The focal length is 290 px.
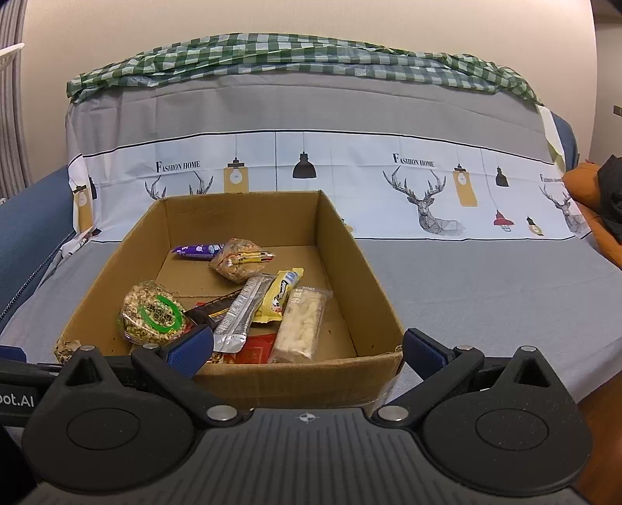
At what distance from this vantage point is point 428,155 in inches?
28.23

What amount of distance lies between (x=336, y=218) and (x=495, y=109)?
2.719 feet

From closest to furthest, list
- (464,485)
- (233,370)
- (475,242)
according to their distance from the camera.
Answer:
1. (464,485)
2. (233,370)
3. (475,242)

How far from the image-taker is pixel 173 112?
61.9cm

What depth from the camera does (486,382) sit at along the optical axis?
0.246 feet

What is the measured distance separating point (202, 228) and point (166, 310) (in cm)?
20.4

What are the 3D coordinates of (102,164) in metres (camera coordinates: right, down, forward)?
(-0.559, -0.258, 0.610)

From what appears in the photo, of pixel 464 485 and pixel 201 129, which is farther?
pixel 201 129

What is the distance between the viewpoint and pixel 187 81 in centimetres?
59.8

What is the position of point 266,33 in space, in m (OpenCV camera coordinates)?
(-0.130, -0.702, 0.696)

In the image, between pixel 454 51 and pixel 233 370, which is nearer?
pixel 233 370

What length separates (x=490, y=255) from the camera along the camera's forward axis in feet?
1.824

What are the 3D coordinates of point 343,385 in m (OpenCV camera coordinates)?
(0.023, 0.080, 0.171)

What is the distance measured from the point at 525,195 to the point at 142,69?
1.180 m

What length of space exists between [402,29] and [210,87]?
2.238 ft

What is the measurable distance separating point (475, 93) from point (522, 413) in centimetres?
101.5

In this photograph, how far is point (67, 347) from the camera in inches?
6.57

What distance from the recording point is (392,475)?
3.8 cm

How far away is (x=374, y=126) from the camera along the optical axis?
0.698m

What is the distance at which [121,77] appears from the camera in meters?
0.532

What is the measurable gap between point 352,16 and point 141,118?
726 mm

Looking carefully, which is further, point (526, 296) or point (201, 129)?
point (201, 129)

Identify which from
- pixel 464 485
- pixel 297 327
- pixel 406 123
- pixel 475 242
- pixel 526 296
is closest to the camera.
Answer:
pixel 464 485
